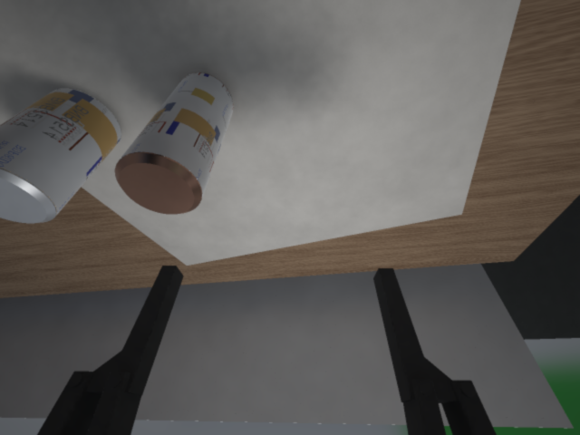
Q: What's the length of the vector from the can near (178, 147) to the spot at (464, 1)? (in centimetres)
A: 23.9 centimetres
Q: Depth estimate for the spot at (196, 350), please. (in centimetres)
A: 58.5 centimetres
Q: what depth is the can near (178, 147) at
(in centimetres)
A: 15.1 centimetres
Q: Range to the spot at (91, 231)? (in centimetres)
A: 41.7 centimetres
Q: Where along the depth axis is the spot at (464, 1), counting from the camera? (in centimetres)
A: 18.4 centimetres
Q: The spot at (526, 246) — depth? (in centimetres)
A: 43.1 centimetres
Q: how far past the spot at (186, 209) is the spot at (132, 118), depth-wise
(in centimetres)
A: 9.0 centimetres
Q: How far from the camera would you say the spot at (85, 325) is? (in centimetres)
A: 68.3 centimetres
